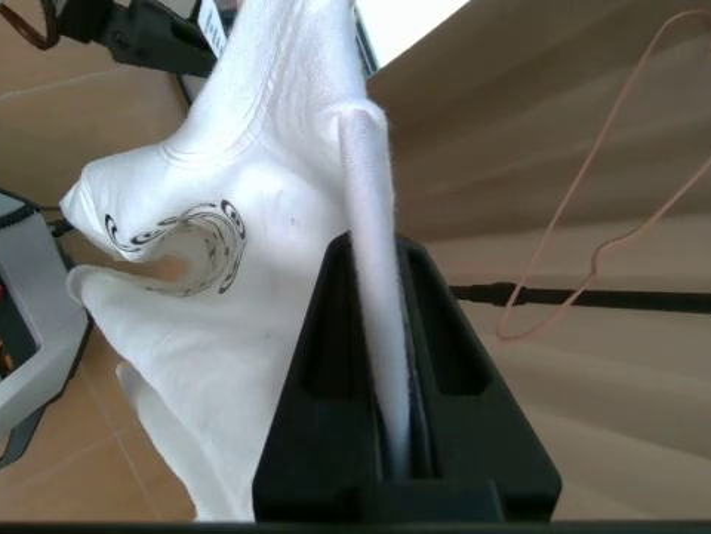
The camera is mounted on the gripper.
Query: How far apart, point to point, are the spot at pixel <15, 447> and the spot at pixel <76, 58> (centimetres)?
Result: 90.4 cm
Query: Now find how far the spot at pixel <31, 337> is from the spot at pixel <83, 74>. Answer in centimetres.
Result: 66.1 cm
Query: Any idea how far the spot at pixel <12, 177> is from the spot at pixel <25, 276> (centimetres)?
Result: 36.5 cm
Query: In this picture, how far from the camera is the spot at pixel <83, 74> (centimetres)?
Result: 115.8 cm
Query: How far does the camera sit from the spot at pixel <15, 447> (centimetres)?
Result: 93.9 cm
